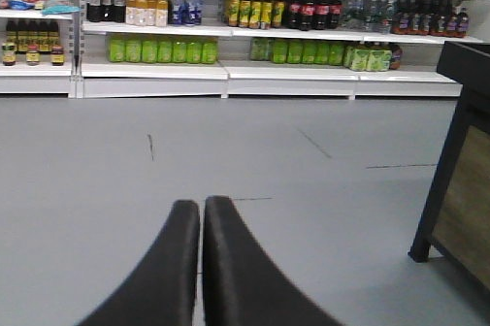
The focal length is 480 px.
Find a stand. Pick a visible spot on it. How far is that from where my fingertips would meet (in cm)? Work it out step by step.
Where the fingertips would meet: pixel (202, 230), depth ≈ 12.0 cm
Stand: pixel (475, 190), depth ≈ 139.1 cm
Ahead = object depth − fingertip depth = 139.1 − 12.0 = 127.1 cm
Right of the fingertips ≈ 79.1 cm
Down from the fingertips ≈ 19.8 cm
Total distance = √(ahead² + right² + down²) = √(127.1² + 79.1² + 19.8²) = 151.0 cm
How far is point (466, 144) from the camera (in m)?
1.431
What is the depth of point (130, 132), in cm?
237.3
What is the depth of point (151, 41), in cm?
291.4
